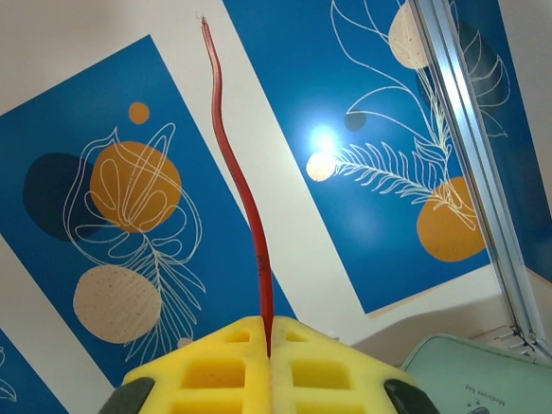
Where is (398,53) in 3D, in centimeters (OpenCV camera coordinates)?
(19.2, -24.1, 58.7)

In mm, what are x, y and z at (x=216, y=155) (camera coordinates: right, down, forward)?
(-101, -87, 628)

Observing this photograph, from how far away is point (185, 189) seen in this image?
0.644 m

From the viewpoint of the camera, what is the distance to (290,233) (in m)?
0.674

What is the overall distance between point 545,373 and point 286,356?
608 mm

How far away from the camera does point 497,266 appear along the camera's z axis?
69.7 cm

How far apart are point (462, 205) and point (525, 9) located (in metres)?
0.339

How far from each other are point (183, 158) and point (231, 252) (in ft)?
0.624

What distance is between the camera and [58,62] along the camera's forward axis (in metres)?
0.574

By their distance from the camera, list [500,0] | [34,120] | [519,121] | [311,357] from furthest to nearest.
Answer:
[34,120]
[519,121]
[500,0]
[311,357]

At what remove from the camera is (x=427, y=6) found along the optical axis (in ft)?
1.784

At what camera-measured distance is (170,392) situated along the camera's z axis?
61 millimetres

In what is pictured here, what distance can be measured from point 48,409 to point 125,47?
759mm

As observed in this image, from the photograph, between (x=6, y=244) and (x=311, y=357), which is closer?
(x=311, y=357)

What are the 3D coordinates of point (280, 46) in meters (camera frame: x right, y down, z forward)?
(0.007, -0.250, 0.578)

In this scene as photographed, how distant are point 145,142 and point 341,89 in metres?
0.335

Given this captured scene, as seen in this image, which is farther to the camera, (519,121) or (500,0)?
(519,121)

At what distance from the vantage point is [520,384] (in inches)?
20.46

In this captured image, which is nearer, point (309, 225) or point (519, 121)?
point (519, 121)

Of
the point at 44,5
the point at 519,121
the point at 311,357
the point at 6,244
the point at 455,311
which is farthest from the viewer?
the point at 455,311

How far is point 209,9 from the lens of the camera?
55.9 centimetres

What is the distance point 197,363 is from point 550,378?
0.614 meters

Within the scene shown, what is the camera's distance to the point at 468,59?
1.799 ft
